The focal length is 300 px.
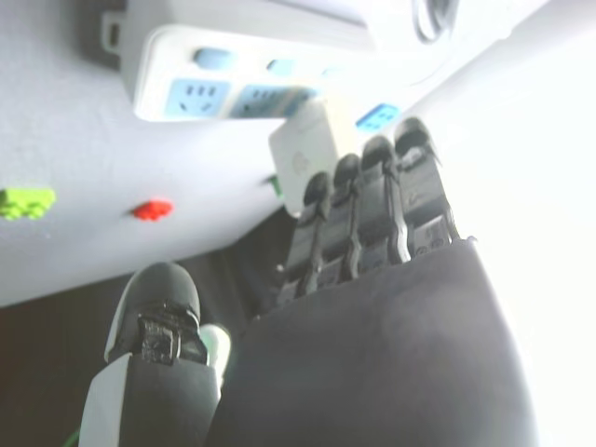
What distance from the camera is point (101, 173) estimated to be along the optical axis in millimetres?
257

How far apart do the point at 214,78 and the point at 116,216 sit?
269 mm

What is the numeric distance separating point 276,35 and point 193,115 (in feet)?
0.21

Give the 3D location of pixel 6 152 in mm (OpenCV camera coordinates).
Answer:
(-196, -51, 186)

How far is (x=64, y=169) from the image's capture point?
0.753 feet

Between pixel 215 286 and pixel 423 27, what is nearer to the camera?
pixel 423 27

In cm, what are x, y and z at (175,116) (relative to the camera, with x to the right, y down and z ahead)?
(-7.9, -6.5, 17.1)

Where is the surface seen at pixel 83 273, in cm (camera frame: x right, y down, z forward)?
(-39.0, 7.0, 50.4)

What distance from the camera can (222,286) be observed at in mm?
753

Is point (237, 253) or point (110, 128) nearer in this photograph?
point (110, 128)

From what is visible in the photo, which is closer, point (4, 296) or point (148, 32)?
point (148, 32)

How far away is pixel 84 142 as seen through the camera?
0.21 m

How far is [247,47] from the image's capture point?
14.8 centimetres

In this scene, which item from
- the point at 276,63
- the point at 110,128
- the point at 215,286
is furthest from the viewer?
the point at 215,286

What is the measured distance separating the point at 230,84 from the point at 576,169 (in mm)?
512

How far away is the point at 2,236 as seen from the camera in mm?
278

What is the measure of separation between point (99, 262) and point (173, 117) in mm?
427

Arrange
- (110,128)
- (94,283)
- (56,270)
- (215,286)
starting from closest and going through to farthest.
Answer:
(110,128) < (56,270) < (94,283) < (215,286)

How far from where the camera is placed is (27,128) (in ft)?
0.58

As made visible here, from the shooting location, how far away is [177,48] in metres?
0.13

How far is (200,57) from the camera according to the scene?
0.14m

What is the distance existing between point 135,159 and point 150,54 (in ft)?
0.51

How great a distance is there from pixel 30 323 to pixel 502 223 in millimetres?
831
